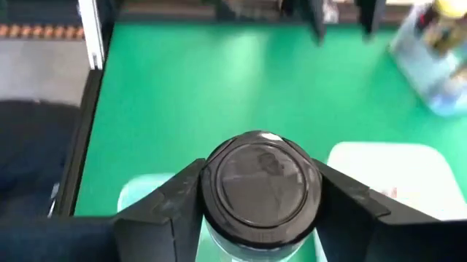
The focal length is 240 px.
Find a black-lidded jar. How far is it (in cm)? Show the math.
Pixel: (261, 181)
Edge pixels: (203, 196), (321, 196)
Size in the image = 321 - 203 = 118 px
Real size ≈ 4.1 cm
Distance = focal length × real size / size in the image = 240 × 4.1 / 118 = 8.3 cm
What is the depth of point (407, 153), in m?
0.275
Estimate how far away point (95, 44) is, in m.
0.377
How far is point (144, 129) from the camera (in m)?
0.342
